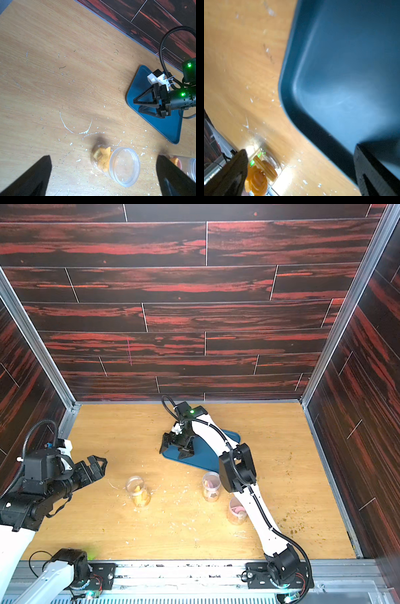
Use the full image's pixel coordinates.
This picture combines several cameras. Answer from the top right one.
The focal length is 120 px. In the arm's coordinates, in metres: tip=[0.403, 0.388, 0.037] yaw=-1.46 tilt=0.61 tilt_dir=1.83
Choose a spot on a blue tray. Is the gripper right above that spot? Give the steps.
Blue tray: at (388, 52)
Spot straight below the gripper: (316, 131)
Gap right in the picture ≈ 0.032 m
Gap up in the picture ≈ 0.076 m
Picture right, in the arm's axes = (cos(yaw), sin(yaw)) = (cos(-1.46), sin(-1.46)) = (0.111, -0.994)
Picture up, in the arm's axes = (-sin(yaw), cos(yaw)) = (0.994, 0.111)
Move = gap right · picture right + gap up · picture up = 0.032 · (0.111, -0.994) + 0.076 · (0.994, 0.111) = (0.079, -0.023) m
New position = tip + move = (0.403, 0.388) + (0.079, -0.023) = (0.482, 0.365) m
Length of the move = √(0.079² + (-0.023)²) = 0.082 m
Lined up (within 0.02 m)? 0.082 ≥ 0.02, so no
